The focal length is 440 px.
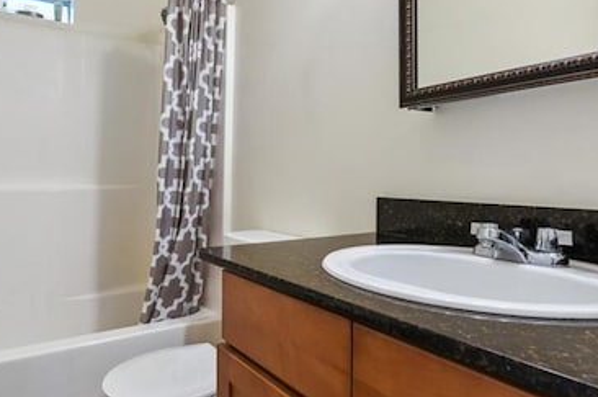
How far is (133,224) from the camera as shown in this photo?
2509 millimetres

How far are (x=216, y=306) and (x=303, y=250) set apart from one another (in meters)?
1.07

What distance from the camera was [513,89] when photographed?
41.5 inches

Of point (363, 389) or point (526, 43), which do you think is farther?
point (526, 43)

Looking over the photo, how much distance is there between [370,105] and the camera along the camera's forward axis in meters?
1.43

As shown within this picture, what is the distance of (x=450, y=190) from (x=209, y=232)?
121 centimetres

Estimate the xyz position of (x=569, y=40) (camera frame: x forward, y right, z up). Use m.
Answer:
(0.99, 0.54, 0.33)

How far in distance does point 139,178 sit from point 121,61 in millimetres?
693

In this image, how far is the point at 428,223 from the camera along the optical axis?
121 centimetres

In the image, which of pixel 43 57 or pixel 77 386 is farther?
pixel 43 57

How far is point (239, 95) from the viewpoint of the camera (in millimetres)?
2004

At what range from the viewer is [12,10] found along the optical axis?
2.16 metres

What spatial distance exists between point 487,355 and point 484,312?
4.7 inches

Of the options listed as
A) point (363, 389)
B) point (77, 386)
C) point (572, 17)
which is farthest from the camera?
point (77, 386)

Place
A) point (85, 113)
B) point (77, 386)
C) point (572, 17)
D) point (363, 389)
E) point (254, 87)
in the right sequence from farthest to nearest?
point (85, 113)
point (254, 87)
point (77, 386)
point (572, 17)
point (363, 389)

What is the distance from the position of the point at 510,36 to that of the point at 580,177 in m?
0.35

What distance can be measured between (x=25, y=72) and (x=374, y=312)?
7.51 feet

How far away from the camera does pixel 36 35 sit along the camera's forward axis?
6.98 ft

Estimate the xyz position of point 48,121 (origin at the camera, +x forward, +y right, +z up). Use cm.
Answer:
(219, -135, 41)

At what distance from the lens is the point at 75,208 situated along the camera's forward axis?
229 centimetres

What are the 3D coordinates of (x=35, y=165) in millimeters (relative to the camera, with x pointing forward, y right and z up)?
(2156, -1405, 173)

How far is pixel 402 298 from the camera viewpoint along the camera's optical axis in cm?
66

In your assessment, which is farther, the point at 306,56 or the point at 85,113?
the point at 85,113
